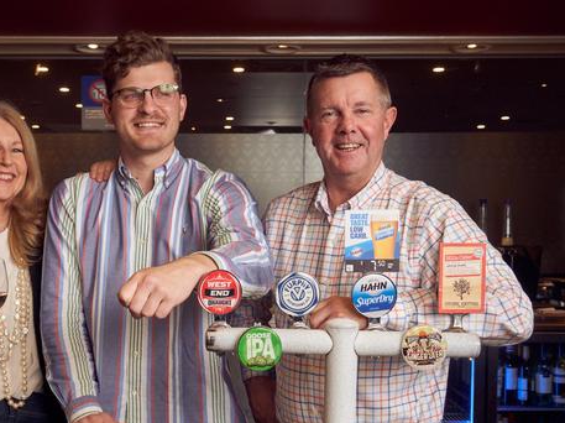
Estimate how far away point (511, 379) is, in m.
3.65
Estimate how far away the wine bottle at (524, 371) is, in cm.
362.1
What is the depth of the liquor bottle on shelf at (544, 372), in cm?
360.2
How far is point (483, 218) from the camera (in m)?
4.08
